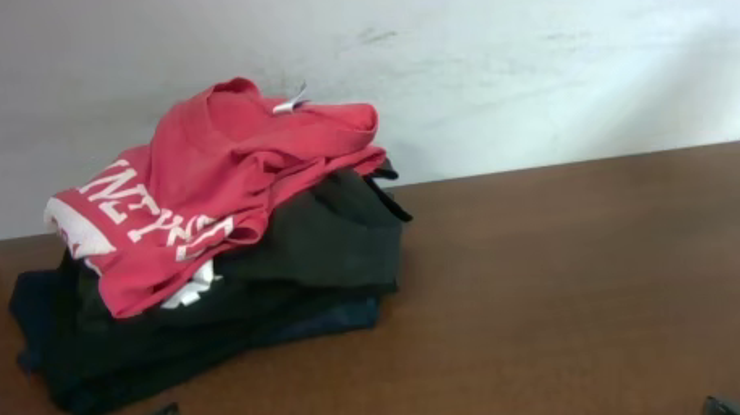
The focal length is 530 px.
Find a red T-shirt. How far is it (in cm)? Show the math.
Position in the image: (176, 205)
Endpoints: (81, 257), (327, 105)
Size in the image = sqrt((327 - 81)^2 + (257 - 105)^2) = 289 px
Real size ≈ 21.1 cm
Depth = focal length * real size / size in the image = 530 * 21.1 / 289 = 38.7 cm
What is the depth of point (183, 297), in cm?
35.9
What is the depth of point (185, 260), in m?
0.359
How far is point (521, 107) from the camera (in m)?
0.596
